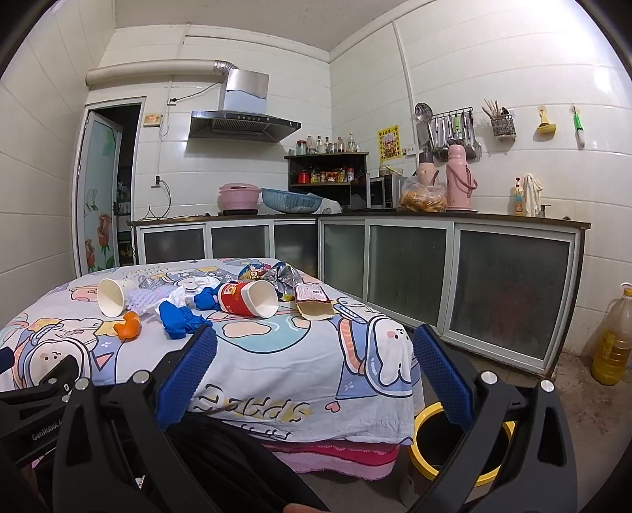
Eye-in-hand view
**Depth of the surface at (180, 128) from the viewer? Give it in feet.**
5.7

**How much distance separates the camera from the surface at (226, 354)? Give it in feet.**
0.9

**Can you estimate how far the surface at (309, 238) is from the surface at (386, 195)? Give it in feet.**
2.3

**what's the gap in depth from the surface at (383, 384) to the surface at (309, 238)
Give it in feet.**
5.3

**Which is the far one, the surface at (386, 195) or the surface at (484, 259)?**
surface at (386, 195)

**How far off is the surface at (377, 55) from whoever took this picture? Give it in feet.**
5.9

